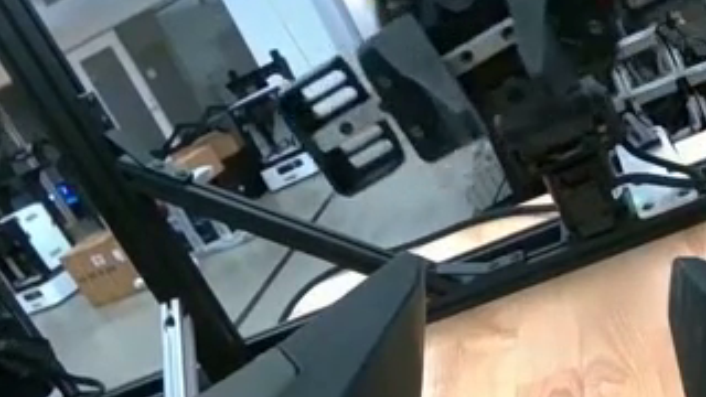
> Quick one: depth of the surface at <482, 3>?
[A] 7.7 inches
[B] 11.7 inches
[B] 11.7 inches
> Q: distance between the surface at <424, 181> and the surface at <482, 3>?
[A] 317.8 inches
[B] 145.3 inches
[B] 145.3 inches
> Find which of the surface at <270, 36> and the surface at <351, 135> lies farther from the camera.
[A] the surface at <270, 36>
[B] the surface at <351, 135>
[A] the surface at <270, 36>
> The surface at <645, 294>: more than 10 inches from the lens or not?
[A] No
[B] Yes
[B] Yes
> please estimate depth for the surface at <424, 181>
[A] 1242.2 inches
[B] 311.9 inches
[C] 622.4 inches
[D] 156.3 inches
[D] 156.3 inches
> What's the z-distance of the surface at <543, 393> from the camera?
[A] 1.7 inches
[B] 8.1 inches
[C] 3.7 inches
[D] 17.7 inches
[D] 17.7 inches
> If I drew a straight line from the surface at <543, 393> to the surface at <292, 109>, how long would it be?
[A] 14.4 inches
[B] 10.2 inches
[B] 10.2 inches
